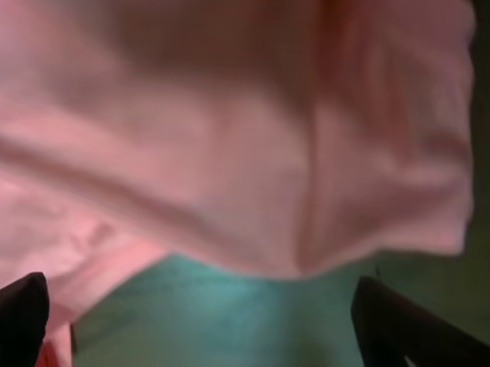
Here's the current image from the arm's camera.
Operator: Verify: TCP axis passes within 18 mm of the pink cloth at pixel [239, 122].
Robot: No.
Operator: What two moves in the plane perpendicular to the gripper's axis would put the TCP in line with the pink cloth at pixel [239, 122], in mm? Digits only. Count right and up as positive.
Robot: [16, 33]
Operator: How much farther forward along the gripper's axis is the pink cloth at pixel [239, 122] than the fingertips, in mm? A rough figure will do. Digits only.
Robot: 71
